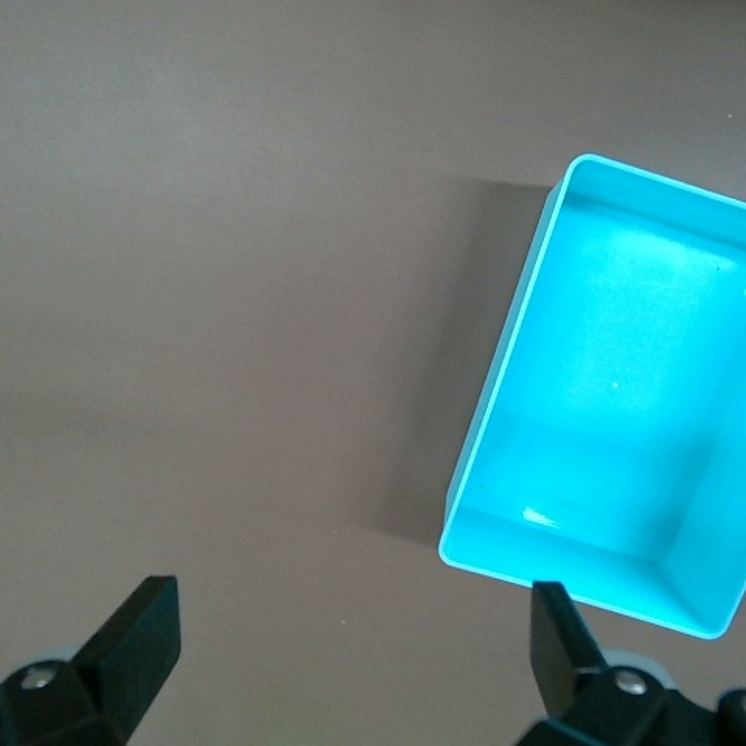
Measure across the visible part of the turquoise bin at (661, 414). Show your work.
Real span ≈ 31.7 cm
Opposite edges: (594, 604), (732, 200)
Span in pixels = √((732 − 594)² + (604 − 200)²) = 427 px
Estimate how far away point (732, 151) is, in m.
0.499
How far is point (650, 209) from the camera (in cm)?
48.4
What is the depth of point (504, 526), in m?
0.551
